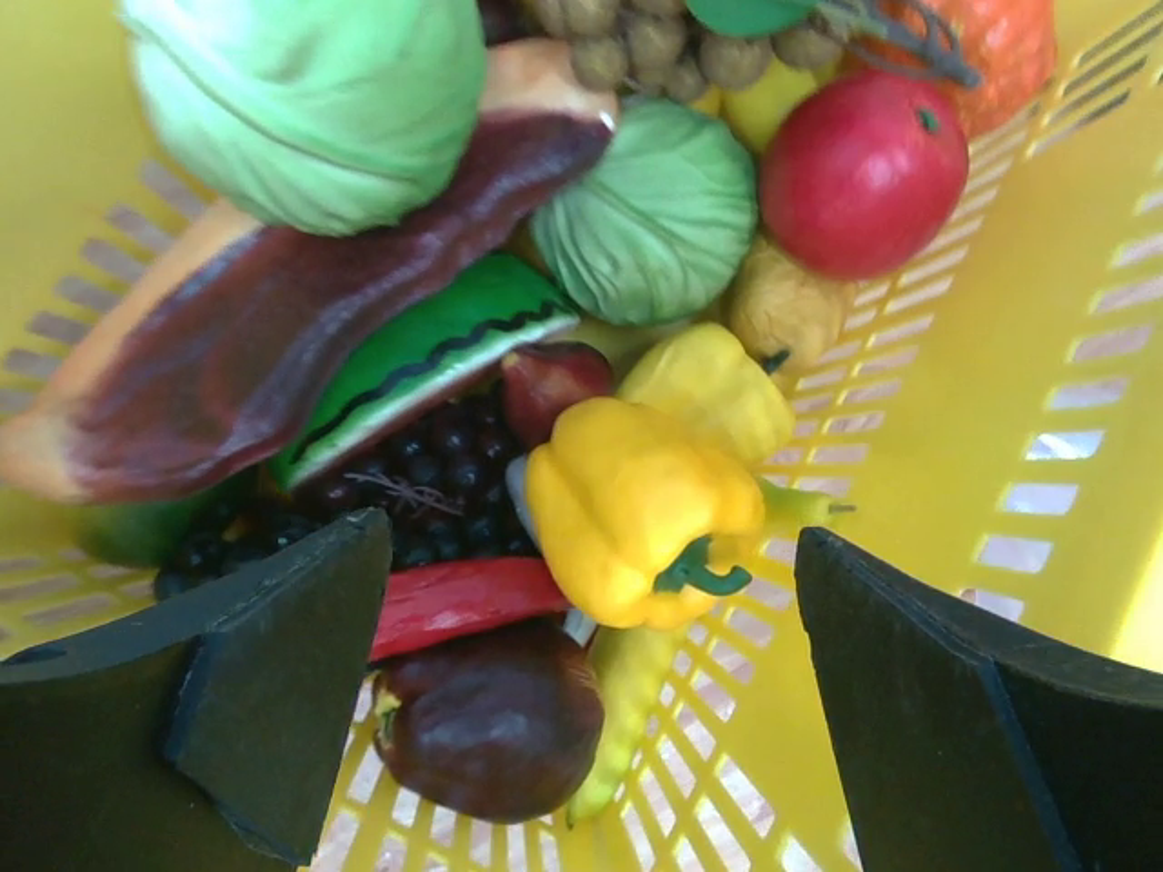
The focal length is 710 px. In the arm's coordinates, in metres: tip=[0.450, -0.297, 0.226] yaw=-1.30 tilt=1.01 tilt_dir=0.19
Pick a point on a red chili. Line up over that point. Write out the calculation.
Red chili: at (458, 598)
Spot straight below the gripper: (555, 531)
Offset right in the image ~ -0.034 m
Offset up in the image ~ -0.024 m
Image right, in the arm's axes = (cos(yaw), sin(yaw)) = (cos(-1.30), sin(-1.30)) = (0.267, -0.964)
Image up, in the arm's axes = (-sin(yaw), cos(yaw)) = (0.964, 0.267)
Move = offset right * image right + offset up * image up = -0.034 * (0.267, -0.964) + (-0.024) * (0.964, 0.267) = (-0.032, 0.026) m
New position = tip + move = (0.450, -0.297) + (-0.032, 0.026) = (0.418, -0.271) m
Length of the move = sqrt((-0.032)**2 + 0.026**2) = 0.041 m
Already lined up (within 0.02 m)? 0.041 >= 0.02, so no
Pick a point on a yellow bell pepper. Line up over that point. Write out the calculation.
Yellow bell pepper: at (644, 513)
Spot straight below the gripper: (555, 531)
Offset right in the image ~ 0.027 m
Offset up in the image ~ 0.007 m
Image right, in the arm's axes = (cos(yaw), sin(yaw)) = (cos(-1.30), sin(-1.30)) = (0.267, -0.964)
Image up, in the arm's axes = (-sin(yaw), cos(yaw)) = (0.964, 0.267)
Move = offset right * image right + offset up * image up = 0.027 * (0.267, -0.964) + 0.007 * (0.964, 0.267) = (0.014, -0.024) m
New position = tip + move = (0.450, -0.297) + (0.014, -0.024) = (0.464, -0.321) m
Length of the move = sqrt(0.014**2 + (-0.024)**2) = 0.028 m
Already lined up (within 0.02 m)? 0.028 >= 0.02, so no
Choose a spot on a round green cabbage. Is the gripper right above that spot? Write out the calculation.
Round green cabbage: at (324, 113)
Spot straight below the gripper: (555, 531)
Offset right in the image ~ -0.070 m
Offset up in the image ~ 0.109 m
Image right, in the arm's axes = (cos(yaw), sin(yaw)) = (cos(-1.30), sin(-1.30)) = (0.267, -0.964)
Image up, in the arm's axes = (-sin(yaw), cos(yaw)) = (0.964, 0.267)
Move = offset right * image right + offset up * image up = -0.070 * (0.267, -0.964) + 0.109 * (0.964, 0.267) = (0.086, 0.097) m
New position = tip + move = (0.450, -0.297) + (0.086, 0.097) = (0.536, -0.200) m
Length of the move = sqrt(0.086**2 + 0.097**2) = 0.130 m
Lined up (within 0.02 m)? 0.130 >= 0.02, so no
